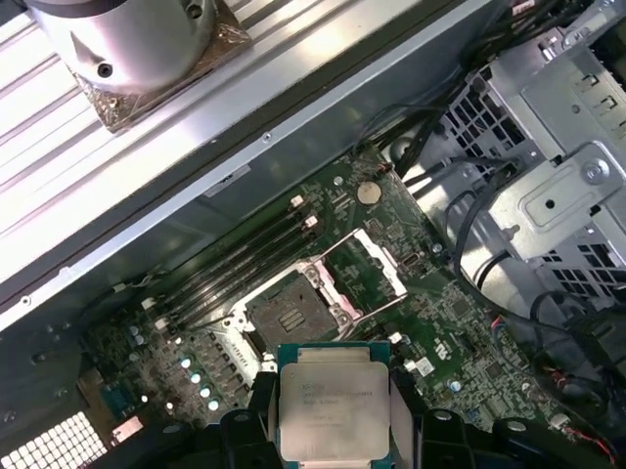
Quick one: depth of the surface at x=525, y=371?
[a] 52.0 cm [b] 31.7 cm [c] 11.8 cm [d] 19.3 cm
[b]
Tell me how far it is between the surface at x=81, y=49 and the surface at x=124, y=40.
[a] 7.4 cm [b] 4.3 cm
[b]
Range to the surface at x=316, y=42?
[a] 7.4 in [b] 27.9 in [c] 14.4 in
[c]
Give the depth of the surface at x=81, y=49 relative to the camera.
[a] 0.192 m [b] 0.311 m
[b]
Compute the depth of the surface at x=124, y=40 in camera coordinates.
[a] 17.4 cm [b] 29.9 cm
[b]
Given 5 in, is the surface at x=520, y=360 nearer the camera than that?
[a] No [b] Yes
[a]
